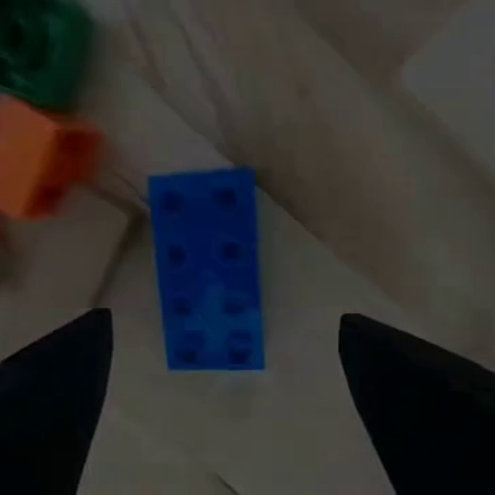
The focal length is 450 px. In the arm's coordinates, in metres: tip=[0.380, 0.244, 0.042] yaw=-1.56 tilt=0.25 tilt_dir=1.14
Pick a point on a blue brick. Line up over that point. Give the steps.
Blue brick: pixel (206, 268)
Going straight down, the gripper lands at: (247, 282)
Gap right in the image ≈ -0.013 m
Gap up in the image ≈ 0.004 m
Image right, in the arm's axes = (cos(yaw), sin(yaw)) = (cos(-1.56), sin(-1.56)) = (0.011, -1.000)
Image up, in the arm's axes = (-sin(yaw), cos(yaw)) = (1.000, 0.011)
Move = gap right × image right + gap up × image up = -0.013 × (0.011, -1.000) + 0.004 × (1.000, 0.011) = (0.004, 0.013) m
Goal = tip + move = (0.380, 0.244) + (0.004, 0.013) = (0.384, 0.257) m
Distance to move = √(0.004² + 0.013²) = 0.014 m
Lined up already (within 0.02 m)? 0.014 < 0.02, so yes
